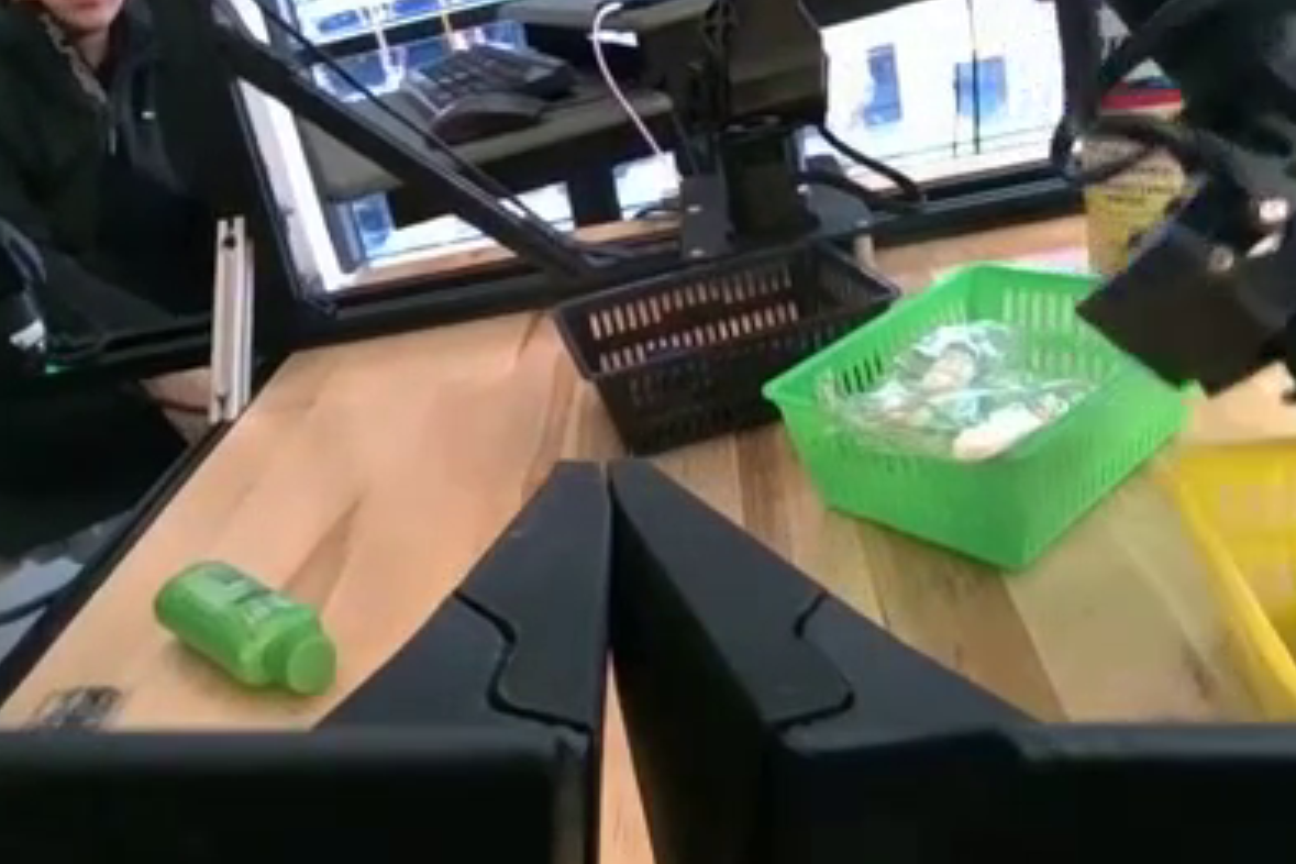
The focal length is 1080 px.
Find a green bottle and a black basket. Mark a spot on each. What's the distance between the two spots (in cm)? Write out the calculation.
Green bottle: pixel (255, 631), depth: about 42.2 cm
Black basket: pixel (793, 285), depth: about 61.8 cm
Offset across the image: about 29.8 cm
Depth offset = 61.8 - 42.2 = 19.6 cm
Straight-line distance = sqrt(offset across the image^2 + depth offset^2) = sqrt(29.8^2 + 19.6^2) = 35.7 cm
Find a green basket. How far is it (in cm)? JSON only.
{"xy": [997, 506], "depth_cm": 37.0}
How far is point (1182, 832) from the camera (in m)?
0.036
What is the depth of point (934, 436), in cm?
35.4
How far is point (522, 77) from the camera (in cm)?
121.6
